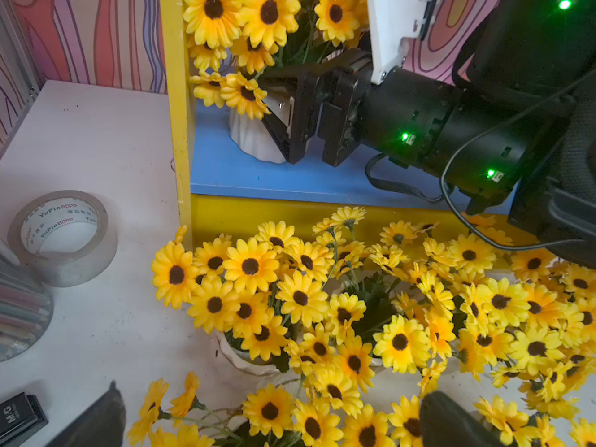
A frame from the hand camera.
[request] How far to the left or right of where the gripper is pointing is the tape roll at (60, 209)? Roughly is fine.
[reply] From here, 255 millimeters to the left.
[request] What advance is still needed to bring the fingertips level with the tape roll? Roughly is fine.
[reply] Still 278 millimeters.
